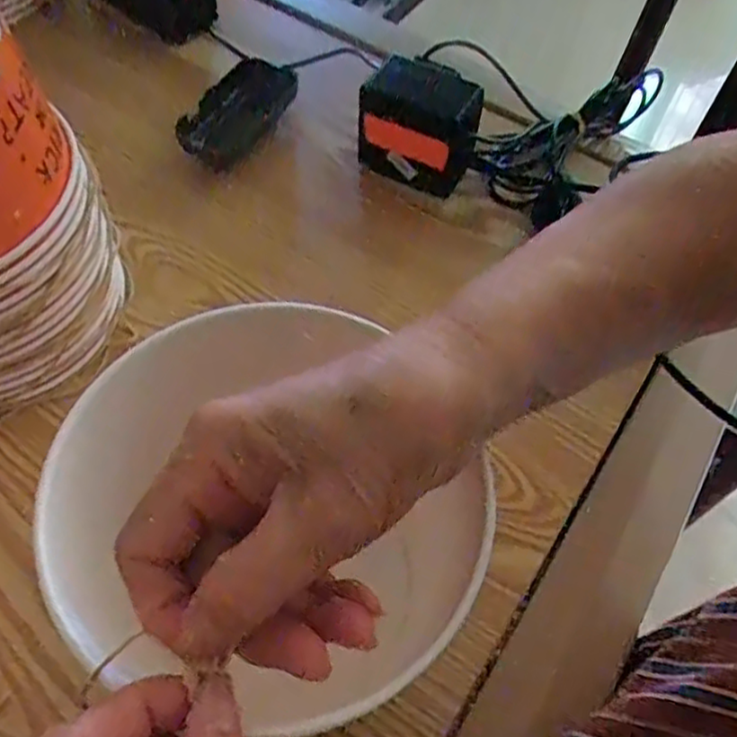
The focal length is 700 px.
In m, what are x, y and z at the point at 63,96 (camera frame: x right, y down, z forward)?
(-0.245, -0.218, 0.565)

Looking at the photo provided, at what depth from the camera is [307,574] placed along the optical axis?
0.661 ft

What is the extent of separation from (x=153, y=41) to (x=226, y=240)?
0.784 ft

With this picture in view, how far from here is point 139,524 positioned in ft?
0.692

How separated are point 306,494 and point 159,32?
550 mm

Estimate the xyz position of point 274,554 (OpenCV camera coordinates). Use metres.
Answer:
(-0.027, 0.054, 0.203)

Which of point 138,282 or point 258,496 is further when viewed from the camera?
point 138,282

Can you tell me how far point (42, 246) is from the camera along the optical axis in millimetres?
356

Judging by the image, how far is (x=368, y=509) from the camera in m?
0.201

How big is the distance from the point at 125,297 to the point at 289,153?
177 mm

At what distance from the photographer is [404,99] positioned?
483 mm

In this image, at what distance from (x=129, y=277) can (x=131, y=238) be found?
3.6 centimetres

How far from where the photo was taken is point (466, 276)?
1.604 feet

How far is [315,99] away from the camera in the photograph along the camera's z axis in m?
0.555

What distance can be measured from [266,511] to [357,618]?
0.053m

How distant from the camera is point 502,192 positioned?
51.1 cm

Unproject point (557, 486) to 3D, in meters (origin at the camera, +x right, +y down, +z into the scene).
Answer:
(0.109, 0.068, 0.404)

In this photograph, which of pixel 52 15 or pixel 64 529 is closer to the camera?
pixel 64 529

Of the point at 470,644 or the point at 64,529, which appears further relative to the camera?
the point at 470,644

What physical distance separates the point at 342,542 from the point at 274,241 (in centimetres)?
33.8

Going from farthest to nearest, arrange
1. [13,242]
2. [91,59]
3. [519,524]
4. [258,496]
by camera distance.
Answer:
[91,59]
[519,524]
[13,242]
[258,496]

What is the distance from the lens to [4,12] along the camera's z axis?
23.52 inches

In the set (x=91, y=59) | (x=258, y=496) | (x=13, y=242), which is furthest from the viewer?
(x=91, y=59)
